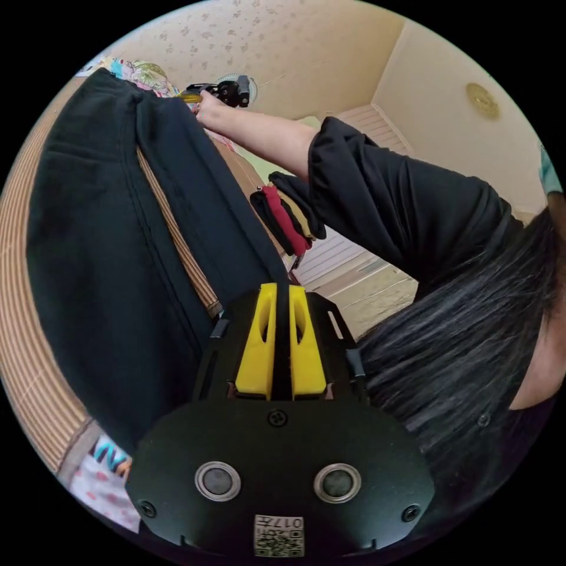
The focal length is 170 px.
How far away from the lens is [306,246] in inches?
31.76

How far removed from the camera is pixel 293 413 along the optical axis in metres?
0.05

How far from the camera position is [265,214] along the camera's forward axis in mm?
690

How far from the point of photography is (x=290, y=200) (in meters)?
0.69
